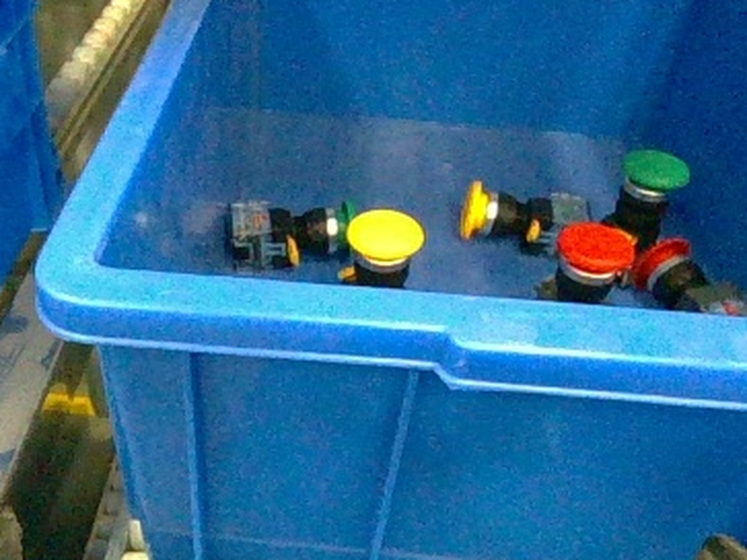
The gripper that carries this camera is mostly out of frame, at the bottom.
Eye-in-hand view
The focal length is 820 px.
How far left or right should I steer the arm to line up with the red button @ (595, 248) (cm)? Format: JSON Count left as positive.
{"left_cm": -17.6}
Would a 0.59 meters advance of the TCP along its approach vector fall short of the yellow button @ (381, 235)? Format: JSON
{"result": false}
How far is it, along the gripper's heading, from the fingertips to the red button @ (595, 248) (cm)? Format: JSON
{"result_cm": 36.0}
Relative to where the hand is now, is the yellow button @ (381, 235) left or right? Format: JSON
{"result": "right"}
